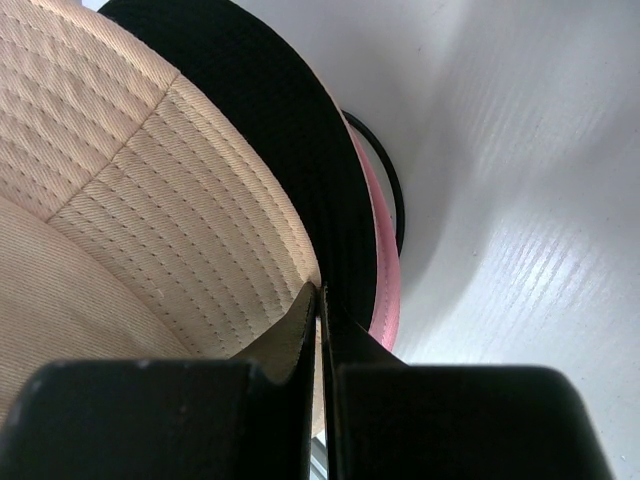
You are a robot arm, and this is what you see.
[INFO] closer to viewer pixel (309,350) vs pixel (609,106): pixel (309,350)
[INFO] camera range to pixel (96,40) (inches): 5.4
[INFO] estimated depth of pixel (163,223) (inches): 6.0
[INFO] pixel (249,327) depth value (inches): 6.3
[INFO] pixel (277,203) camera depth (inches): 5.7
